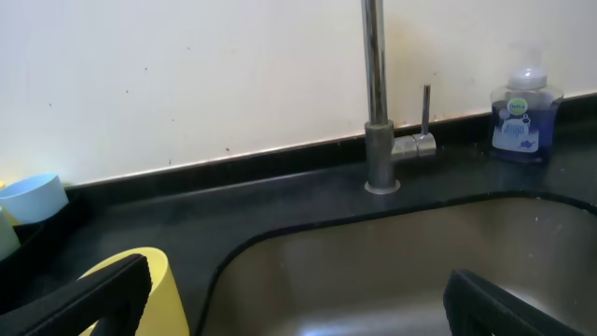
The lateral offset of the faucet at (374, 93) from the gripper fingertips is 3.6 inches to the right.
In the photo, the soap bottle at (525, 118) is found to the right of the gripper.
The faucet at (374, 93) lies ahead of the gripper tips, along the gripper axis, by 12.1 inches.
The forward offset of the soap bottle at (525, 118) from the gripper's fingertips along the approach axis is 12.4 inches.
